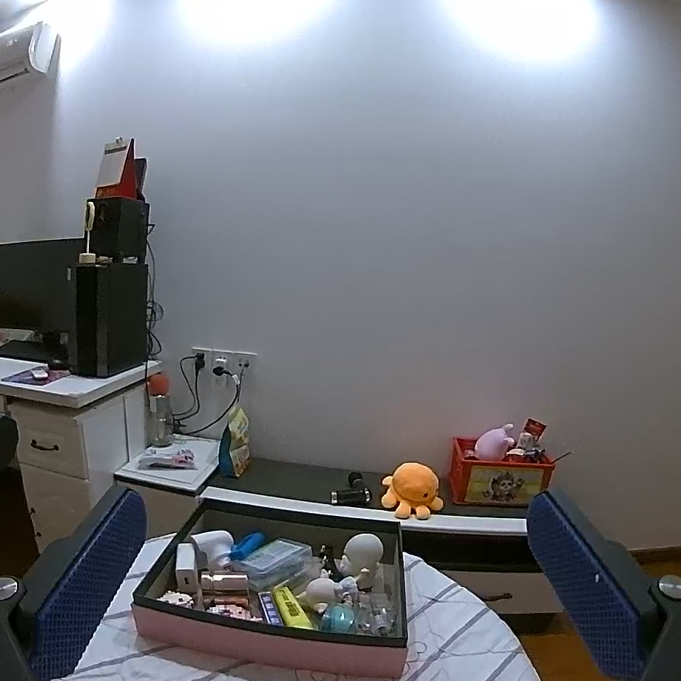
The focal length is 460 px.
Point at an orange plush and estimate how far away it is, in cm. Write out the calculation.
Position in the image: (414, 484)
Endpoints: (388, 490), (438, 492)
Apparent size = √((438 − 388)² + (492 − 490)²) = 50 px
Physical size ≈ 15.2 cm
Distance = focal length × physical size / apparent size = 460 × 15.2 / 50 = 139.8 cm
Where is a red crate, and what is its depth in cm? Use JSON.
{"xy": [476, 481], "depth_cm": 137.8}
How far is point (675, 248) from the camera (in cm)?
137.3
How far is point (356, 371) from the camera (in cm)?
158.2
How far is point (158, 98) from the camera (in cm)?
149.0
